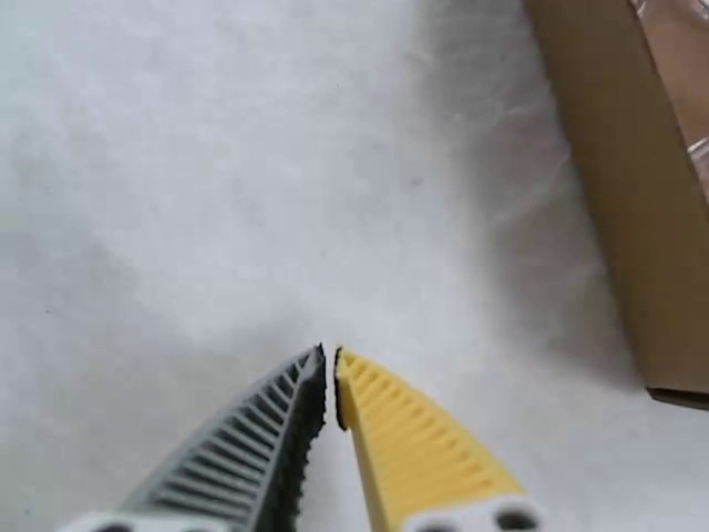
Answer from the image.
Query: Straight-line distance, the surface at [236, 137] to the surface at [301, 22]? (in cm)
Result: approximately 5.2 cm
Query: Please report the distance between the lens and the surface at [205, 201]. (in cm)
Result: approximately 18.0 cm
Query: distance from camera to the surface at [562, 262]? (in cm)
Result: approximately 17.4 cm
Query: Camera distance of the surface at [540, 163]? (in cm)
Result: approximately 18.2 cm
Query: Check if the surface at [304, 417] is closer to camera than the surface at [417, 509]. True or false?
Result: false
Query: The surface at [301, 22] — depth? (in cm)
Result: approximately 19.3 cm
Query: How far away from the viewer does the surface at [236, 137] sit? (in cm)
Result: approximately 18.5 cm
